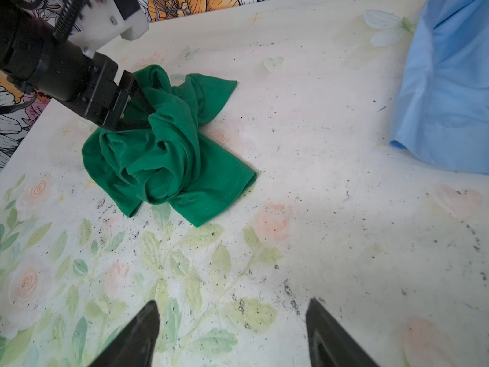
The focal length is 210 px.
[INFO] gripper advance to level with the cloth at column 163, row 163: 17.8 centimeters
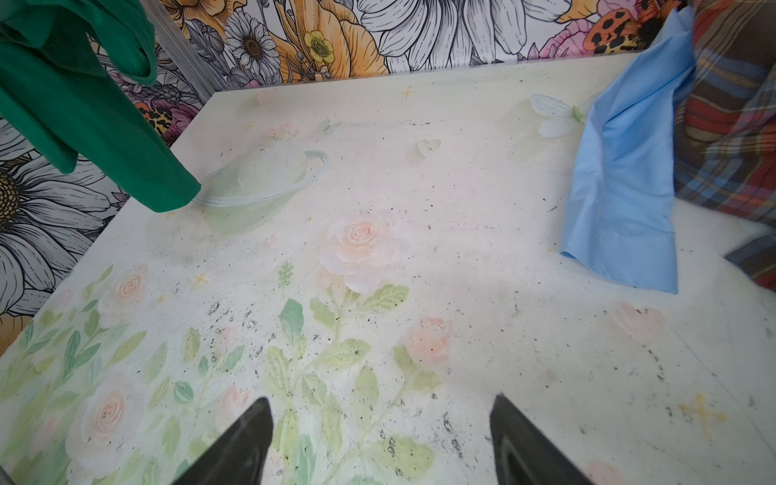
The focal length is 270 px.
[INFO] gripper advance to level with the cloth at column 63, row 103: 26.8 centimeters
